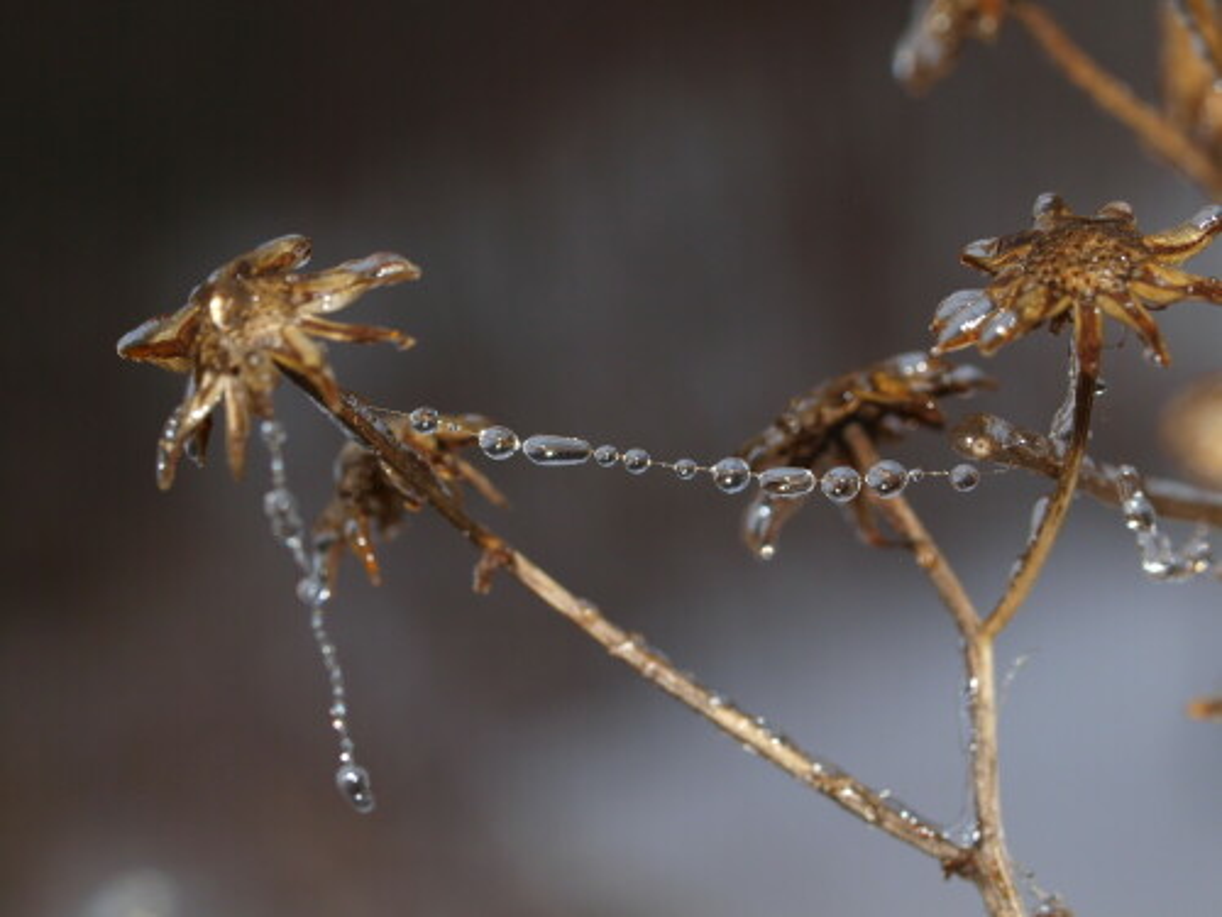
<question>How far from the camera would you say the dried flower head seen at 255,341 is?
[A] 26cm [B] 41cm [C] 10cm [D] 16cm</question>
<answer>[C]</answer>
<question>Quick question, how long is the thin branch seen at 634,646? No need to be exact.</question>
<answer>4cm</answer>
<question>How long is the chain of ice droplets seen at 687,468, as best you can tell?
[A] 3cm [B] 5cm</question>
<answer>[A]</answer>
